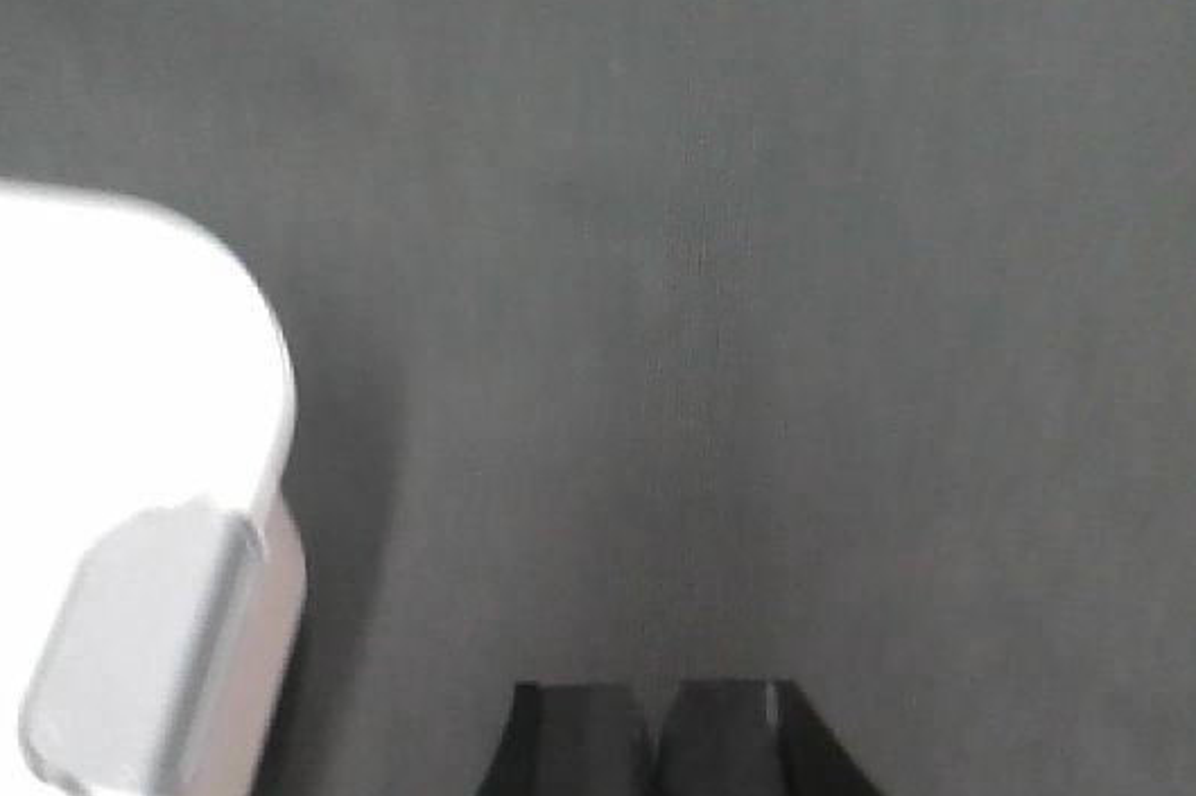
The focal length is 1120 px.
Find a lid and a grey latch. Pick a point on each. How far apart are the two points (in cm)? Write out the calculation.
Lid: at (109, 378), depth ≈ 27.6 cm
Grey latch: at (114, 708), depth ≈ 23.2 cm
Difference across the image ≈ 7.4 cm
Depth difference = 27.6 − 23.2 = 4.4 cm
Distance = √(difference across the image² + depth difference²) = √(7.4² + 4.4²) = 8.6 cm
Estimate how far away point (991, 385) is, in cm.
46.1
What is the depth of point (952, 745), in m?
0.39
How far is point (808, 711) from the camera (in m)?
0.11
